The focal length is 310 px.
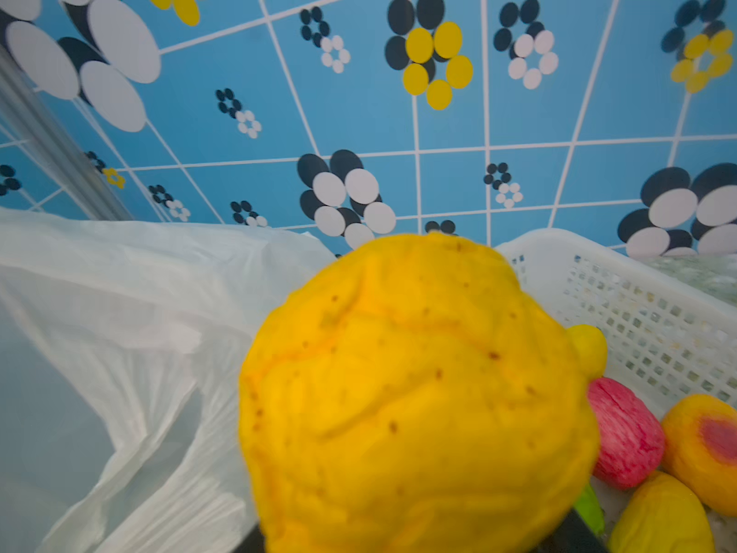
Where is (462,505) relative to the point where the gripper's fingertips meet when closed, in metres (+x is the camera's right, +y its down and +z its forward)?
(0.004, -0.010, -0.040)

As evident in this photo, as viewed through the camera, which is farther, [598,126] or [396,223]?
[396,223]

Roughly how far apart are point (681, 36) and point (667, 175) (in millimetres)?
149

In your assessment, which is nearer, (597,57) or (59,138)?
(597,57)

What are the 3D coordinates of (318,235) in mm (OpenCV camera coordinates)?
(-84, -71, 581)

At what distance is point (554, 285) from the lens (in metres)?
0.327

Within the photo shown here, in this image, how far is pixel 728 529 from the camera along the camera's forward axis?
0.624 ft

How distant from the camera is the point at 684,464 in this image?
0.631ft

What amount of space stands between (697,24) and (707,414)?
0.356m

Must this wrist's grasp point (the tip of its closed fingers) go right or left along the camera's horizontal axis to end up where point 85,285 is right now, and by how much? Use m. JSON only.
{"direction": "left", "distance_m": 0.119}

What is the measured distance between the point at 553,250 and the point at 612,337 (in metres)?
0.100

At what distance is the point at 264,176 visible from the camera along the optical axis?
0.537 metres

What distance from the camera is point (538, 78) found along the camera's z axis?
0.336 meters

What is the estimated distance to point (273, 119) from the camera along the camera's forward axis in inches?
18.58

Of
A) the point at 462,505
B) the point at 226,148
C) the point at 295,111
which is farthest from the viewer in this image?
the point at 226,148

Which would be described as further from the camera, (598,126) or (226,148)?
(226,148)

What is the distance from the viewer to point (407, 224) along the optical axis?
509 millimetres

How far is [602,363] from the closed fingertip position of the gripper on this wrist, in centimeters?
26.6

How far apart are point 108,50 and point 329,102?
31.9cm

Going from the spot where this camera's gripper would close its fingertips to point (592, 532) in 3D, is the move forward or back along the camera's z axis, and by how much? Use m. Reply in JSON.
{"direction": "back", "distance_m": 0.041}

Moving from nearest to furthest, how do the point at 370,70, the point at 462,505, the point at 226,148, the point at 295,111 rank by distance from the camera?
the point at 462,505 → the point at 370,70 → the point at 295,111 → the point at 226,148

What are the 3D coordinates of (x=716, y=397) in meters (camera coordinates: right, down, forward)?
(0.279, 0.092, 0.211)

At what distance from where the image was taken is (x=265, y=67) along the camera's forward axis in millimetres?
432

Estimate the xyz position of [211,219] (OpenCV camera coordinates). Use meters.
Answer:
(-0.291, -0.103, 0.630)

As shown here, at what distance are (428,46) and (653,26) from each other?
0.237 metres

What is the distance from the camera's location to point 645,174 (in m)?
0.353

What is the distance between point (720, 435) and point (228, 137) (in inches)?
25.28
